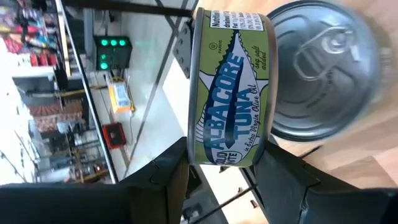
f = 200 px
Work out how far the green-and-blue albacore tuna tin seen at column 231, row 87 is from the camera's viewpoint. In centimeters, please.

Its depth is about 8 cm.

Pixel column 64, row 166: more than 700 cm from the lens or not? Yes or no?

No.

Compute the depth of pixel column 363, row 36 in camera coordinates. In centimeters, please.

Its depth is about 9 cm.

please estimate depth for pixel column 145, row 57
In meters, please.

It's roughly 2.67 m from the lens.

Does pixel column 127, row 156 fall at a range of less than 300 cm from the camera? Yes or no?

No.

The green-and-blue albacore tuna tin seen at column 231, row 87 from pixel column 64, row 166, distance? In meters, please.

Around 5.27 m, point to point.

